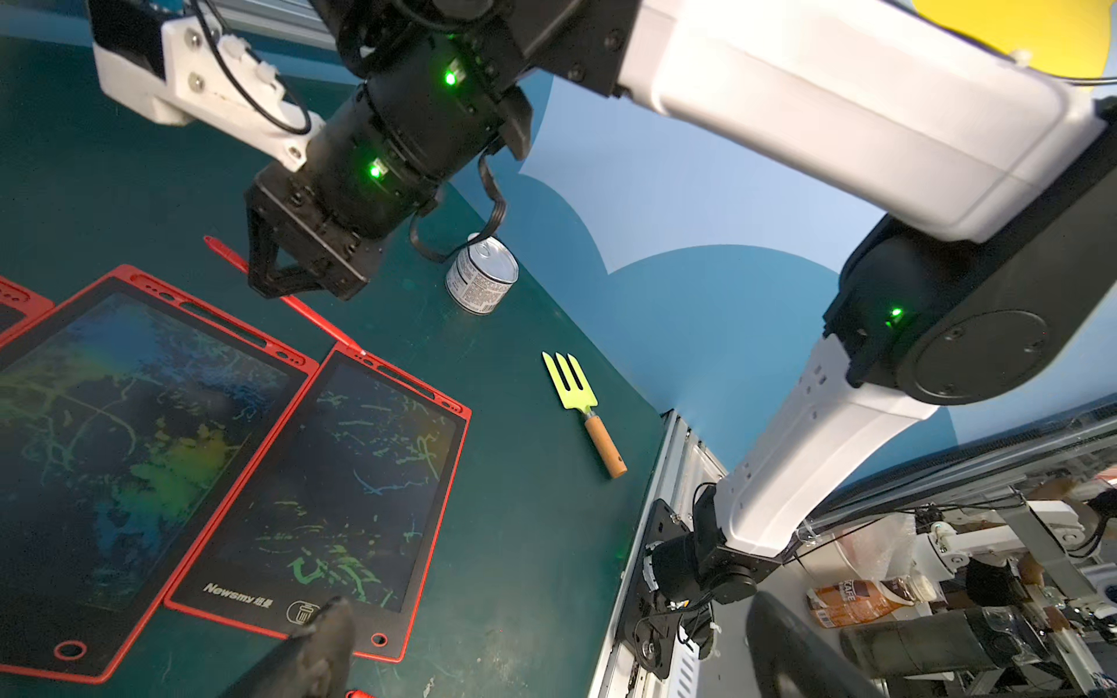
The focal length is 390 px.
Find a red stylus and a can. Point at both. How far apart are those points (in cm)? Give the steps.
Red stylus: pixel (323, 326), depth ≈ 35.3 cm
Can: pixel (483, 274), depth ≈ 45.3 cm
Gap across the image ≈ 14.3 cm
Depth gap = 45.3 − 35.3 = 10.0 cm
Straight-line distance = √(gap across the image² + depth gap²) = √(14.3² + 10.0²) = 17.4 cm
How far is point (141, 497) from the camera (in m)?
0.232
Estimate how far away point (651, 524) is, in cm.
48.9
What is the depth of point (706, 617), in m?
0.461
